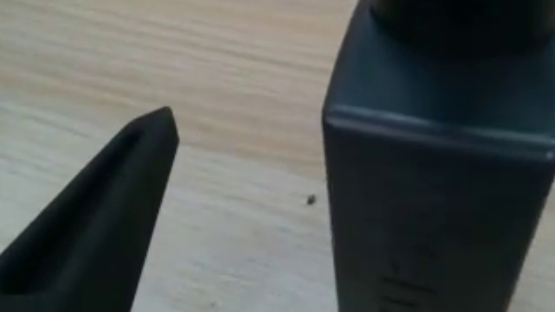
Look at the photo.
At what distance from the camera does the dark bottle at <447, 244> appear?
9.1 cm.

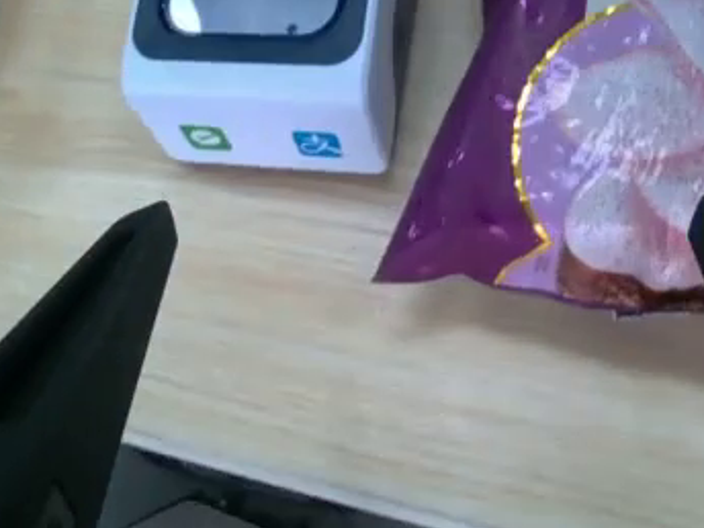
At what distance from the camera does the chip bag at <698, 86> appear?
19.4 cm.

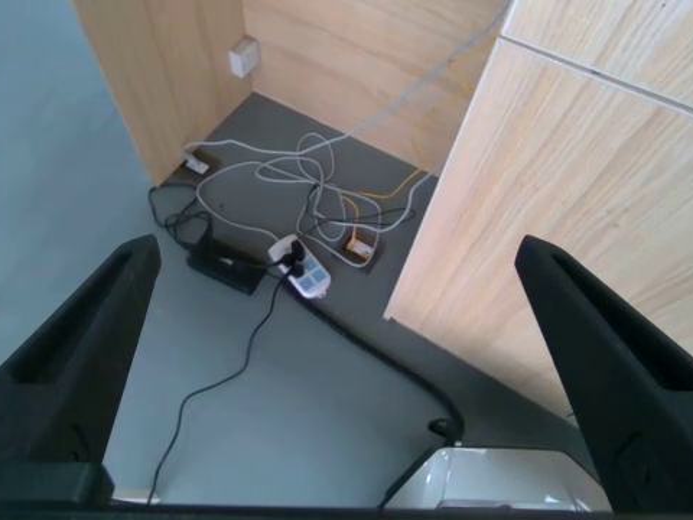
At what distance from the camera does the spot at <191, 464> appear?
101.7 cm.

